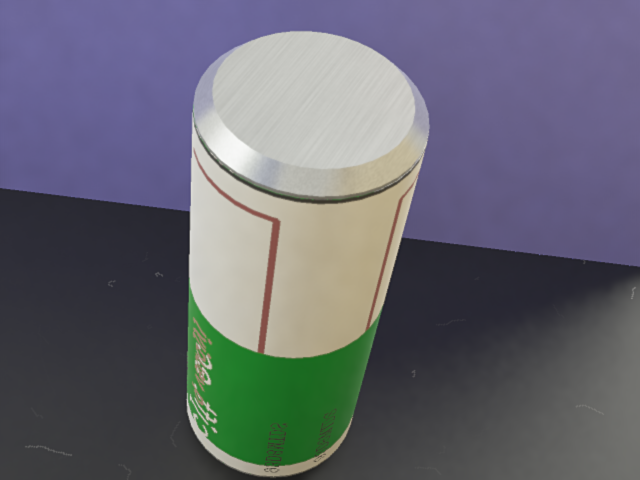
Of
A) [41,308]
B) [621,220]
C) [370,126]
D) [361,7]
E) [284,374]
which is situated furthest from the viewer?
[621,220]

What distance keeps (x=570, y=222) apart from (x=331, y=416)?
0.431 ft

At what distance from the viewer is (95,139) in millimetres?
345

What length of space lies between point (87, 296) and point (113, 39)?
0.089 m

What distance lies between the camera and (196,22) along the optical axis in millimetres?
304

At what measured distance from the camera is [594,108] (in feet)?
1.049

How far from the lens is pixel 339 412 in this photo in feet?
0.934

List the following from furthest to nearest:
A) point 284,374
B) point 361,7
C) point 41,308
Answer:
point 41,308 → point 361,7 → point 284,374

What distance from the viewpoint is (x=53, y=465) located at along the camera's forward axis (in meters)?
0.298

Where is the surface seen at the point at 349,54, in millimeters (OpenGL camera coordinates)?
(7, 43, -229)

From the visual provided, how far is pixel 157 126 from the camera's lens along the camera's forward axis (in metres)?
0.338

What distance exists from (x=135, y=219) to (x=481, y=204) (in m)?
0.127

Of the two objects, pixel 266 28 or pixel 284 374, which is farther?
pixel 266 28

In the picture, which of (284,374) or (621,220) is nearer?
(284,374)

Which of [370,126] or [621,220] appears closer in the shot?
[370,126]

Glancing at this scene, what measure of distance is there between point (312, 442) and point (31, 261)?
126 millimetres

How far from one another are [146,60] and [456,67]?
0.099m

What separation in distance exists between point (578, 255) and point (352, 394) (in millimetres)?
133

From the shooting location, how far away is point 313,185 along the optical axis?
0.669 ft

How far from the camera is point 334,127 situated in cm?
21.2

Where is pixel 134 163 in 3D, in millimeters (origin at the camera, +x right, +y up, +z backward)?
(-66, 27, -353)

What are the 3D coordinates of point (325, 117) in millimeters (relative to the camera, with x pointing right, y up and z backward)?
(1, 27, -214)

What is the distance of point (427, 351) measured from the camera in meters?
0.341
